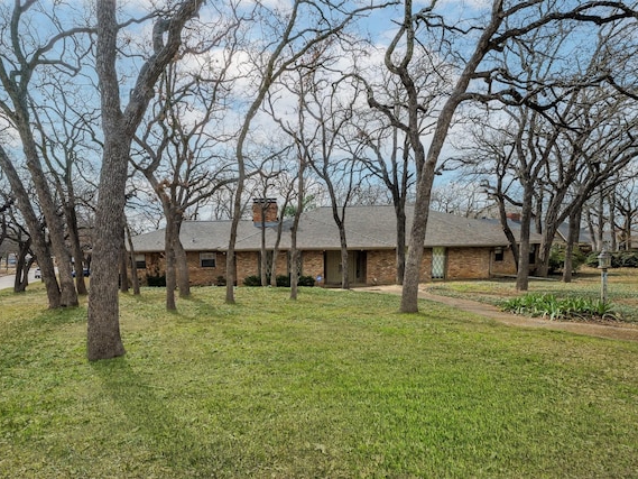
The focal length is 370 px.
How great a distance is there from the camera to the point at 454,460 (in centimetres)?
285

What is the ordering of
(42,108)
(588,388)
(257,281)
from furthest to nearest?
1. (257,281)
2. (42,108)
3. (588,388)

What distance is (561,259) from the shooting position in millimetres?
24692

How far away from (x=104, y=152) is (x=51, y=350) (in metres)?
3.44

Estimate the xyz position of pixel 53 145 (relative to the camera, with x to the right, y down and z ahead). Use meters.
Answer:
(-11.46, -4.06, 15.48)

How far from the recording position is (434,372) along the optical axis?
479 centimetres

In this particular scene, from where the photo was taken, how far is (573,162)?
623 inches

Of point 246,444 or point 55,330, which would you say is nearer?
point 246,444

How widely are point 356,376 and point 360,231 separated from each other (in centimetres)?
1818

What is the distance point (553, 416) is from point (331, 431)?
220cm

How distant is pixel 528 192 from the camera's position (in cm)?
1637

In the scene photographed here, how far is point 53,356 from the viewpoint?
18.3ft

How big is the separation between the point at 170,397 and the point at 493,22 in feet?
31.6

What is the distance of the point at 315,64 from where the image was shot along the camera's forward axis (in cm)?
1103

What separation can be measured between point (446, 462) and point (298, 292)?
11.8 metres

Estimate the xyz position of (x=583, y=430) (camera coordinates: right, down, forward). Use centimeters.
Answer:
(239, 173, 341)

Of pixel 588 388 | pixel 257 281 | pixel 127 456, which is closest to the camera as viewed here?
pixel 127 456

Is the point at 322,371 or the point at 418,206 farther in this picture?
the point at 418,206

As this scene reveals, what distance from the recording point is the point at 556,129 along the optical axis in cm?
953

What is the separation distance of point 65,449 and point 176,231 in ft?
33.4

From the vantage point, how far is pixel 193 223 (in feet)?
80.9

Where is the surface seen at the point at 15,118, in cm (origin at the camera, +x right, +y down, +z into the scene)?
(-842, -335, 992)
